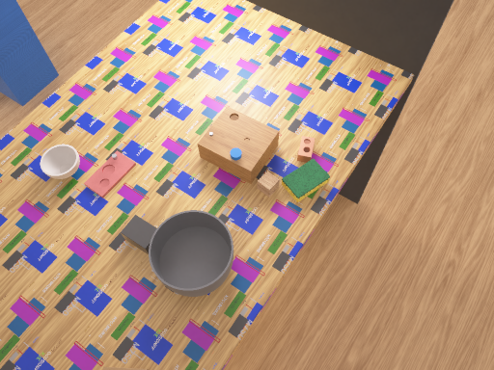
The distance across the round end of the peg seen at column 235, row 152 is 2.9 centimeters.
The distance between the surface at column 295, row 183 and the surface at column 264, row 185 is 7.9 centimeters.
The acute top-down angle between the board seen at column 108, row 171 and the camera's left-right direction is 54 deg.
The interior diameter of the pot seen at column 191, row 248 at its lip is 17.9 centimeters.
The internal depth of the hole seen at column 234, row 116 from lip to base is 0.8 centimeters.
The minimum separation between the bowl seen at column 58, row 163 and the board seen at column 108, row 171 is 3.5 centimeters.
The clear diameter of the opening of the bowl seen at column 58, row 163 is 8.6 centimeters.
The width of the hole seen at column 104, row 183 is 2.6 centimeters.
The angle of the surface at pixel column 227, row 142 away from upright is 90 deg.
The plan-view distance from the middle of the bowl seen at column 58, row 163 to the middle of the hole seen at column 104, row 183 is 12.2 centimeters.
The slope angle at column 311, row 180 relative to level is 1 deg.
